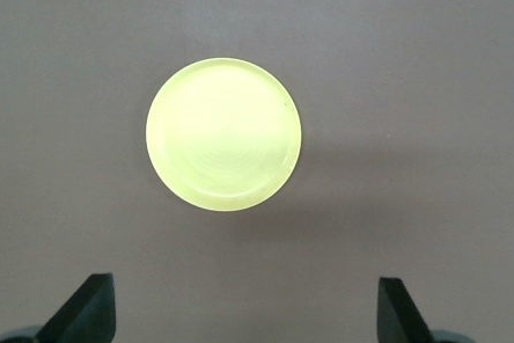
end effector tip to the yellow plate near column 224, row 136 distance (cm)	39.6
